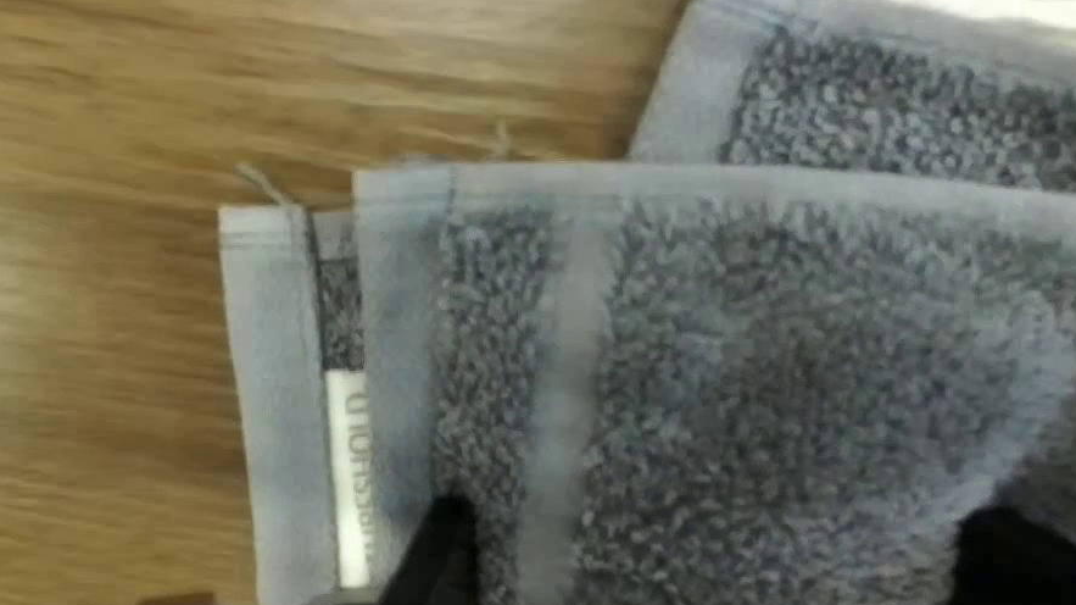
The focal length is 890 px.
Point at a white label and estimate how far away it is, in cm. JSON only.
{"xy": [350, 478], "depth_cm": 15.9}
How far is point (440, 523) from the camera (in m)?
0.141
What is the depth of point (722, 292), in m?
0.144
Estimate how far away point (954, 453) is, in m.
0.150
